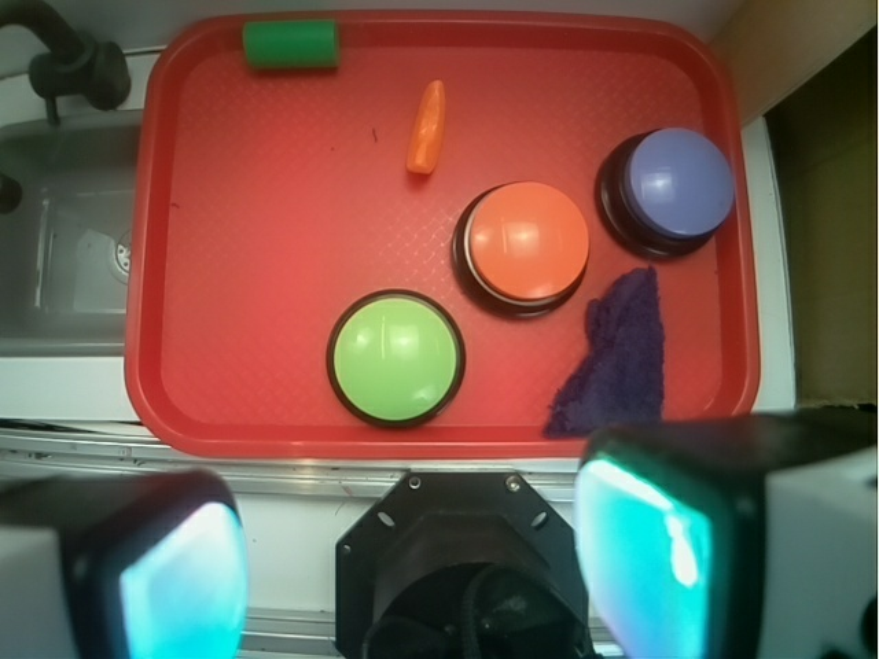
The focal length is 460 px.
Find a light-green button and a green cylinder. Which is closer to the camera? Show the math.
Light-green button: pixel (394, 357), depth ≈ 25.7 cm
Green cylinder: pixel (291, 44), depth ≈ 28.7 cm
Compare the depths: 25.7 < 28.7
Answer: light-green button
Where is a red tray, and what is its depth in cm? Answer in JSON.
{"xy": [246, 275], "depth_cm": 29.4}
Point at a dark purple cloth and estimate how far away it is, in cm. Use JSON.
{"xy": [614, 354], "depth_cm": 27.4}
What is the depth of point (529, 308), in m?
0.274
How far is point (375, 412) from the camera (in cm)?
25.8
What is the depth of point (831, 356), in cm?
29.2
